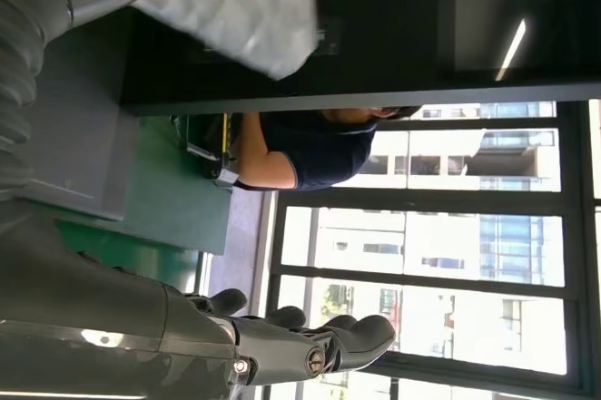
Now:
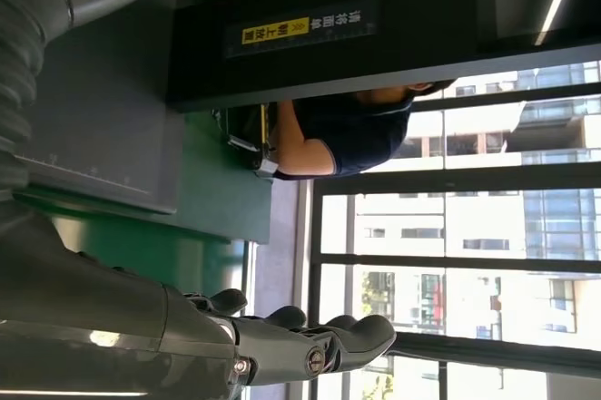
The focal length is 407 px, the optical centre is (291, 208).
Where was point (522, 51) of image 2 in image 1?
[481, 85]
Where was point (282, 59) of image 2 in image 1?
[245, 70]
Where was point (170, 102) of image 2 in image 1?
[125, 104]
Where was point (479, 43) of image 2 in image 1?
[440, 73]
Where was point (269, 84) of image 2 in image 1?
[232, 95]
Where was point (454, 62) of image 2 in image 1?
[416, 89]
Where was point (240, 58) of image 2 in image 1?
[201, 66]
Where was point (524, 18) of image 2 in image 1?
[485, 55]
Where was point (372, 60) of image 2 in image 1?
[335, 80]
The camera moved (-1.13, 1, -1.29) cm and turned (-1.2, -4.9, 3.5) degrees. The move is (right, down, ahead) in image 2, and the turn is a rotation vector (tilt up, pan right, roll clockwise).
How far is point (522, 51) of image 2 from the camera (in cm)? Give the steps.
Match in image 1: (481, 85)
Lens distortion: small
Without the rotation = (481, 85) rotated by (1.2, 4.9, -3.5) degrees = (518, 57)
Parallax in y = 57 - 51 = 6 px, too small to triangulate
Depth by eye ~ 32.9 cm
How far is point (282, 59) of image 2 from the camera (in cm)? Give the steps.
Match in image 1: (245, 70)
Lens distortion: small
Without the rotation = (245, 70) rotated by (1.2, 4.9, -3.5) degrees = (271, 63)
Parallax in x = 271 - 282 = -11 px
Pixels from centre = 271 - 291 = -20 px
Depth = (focal length * move right - pixels from centre * move ahead) / parallax = (407 * (-1.13) - (-20) * (-1.29)) / (-11) = (-459.91 - 25.8) / (-11) = -485.71 / (-11) = 44.2 cm
